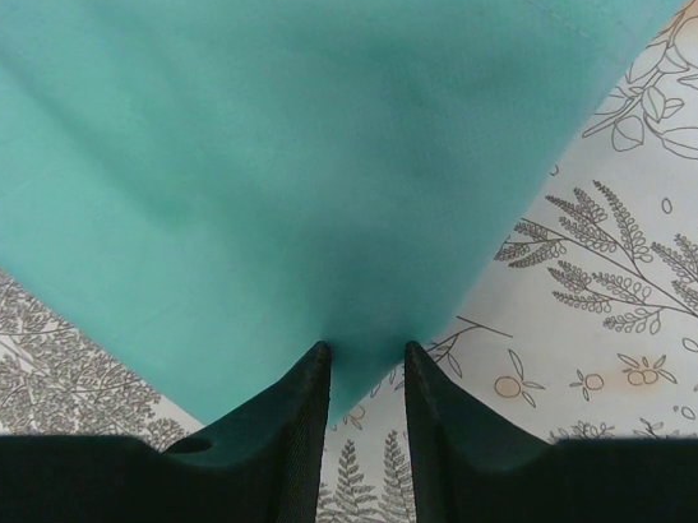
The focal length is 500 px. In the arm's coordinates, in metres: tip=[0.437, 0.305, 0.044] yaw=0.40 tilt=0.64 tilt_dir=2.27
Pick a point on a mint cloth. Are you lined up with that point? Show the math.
Mint cloth: at (232, 170)
Where the gripper would land if it went straight down: (384, 321)
Error right in the image ≈ -0.050 m
Error up in the image ≈ 0.051 m
Image right, in the arm's axes = (cos(yaw), sin(yaw)) = (cos(0.40), sin(0.40)) = (0.921, 0.389)
Image up, in the arm's axes = (-sin(yaw), cos(yaw)) = (-0.389, 0.921)
Move = error right × image right + error up × image up = -0.050 × (0.921, 0.389) + 0.051 × (-0.389, 0.921) = (-0.066, 0.028) m
New position = tip + move = (0.437, 0.305) + (-0.066, 0.028) = (0.371, 0.333) m
Distance to move = √((-0.066)² + 0.028²) = 0.072 m
Lined up (within 0.02 m)? 0.072 ≥ 0.02, so no
